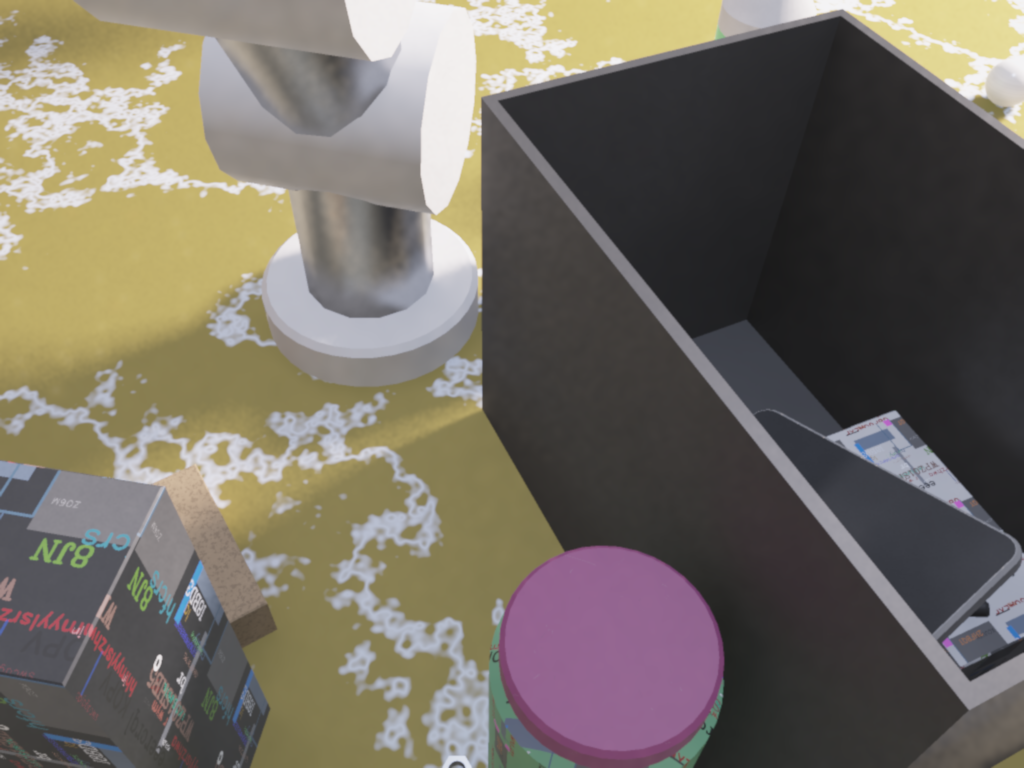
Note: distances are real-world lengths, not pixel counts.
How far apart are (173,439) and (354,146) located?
21.8 centimetres

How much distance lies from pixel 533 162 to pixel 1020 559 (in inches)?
9.88

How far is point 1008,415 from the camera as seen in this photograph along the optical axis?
0.441 meters

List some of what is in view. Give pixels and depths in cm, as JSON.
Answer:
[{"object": "jar", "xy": [603, 666], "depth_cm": 30.6}]

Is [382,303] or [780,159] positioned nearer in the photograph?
[780,159]

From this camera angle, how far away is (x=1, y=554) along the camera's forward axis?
281mm

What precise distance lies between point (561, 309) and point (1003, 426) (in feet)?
0.753

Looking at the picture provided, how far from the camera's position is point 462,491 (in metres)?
0.532

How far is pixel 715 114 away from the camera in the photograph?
0.468 metres

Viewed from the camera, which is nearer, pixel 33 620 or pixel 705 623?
pixel 33 620

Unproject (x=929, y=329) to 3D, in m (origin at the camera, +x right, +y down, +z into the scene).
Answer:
(0.214, -0.028, 0.471)

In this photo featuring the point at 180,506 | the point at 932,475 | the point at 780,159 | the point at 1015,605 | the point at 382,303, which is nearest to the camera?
the point at 1015,605

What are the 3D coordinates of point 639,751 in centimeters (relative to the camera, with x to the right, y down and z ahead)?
(4.0, 11.6, 28.9)

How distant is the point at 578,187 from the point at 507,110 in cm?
6.9

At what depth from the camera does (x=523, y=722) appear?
30.4 cm

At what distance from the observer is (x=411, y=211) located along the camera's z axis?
52.9 cm

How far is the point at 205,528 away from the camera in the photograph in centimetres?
47.7

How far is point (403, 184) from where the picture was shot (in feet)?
1.536
